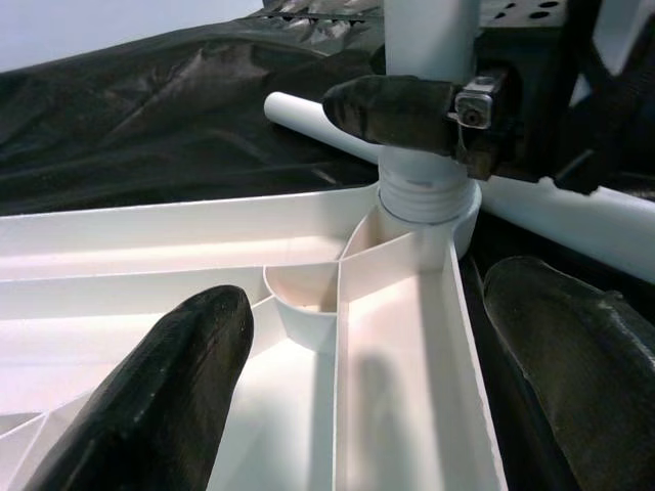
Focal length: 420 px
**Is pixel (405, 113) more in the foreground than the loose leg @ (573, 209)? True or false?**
True

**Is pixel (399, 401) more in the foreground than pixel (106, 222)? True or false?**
True

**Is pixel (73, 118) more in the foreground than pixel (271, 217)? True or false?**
False

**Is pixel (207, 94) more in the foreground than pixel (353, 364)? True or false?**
False

